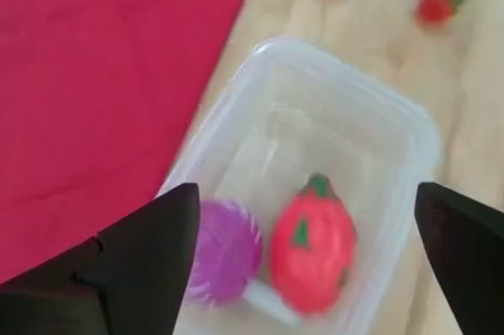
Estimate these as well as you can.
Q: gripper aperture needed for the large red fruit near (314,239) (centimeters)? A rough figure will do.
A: About 5 cm, judging by the image.
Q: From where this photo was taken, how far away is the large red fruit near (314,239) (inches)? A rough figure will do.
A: 8 in from the camera.
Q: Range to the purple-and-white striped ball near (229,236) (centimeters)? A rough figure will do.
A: Looks like 21 cm.
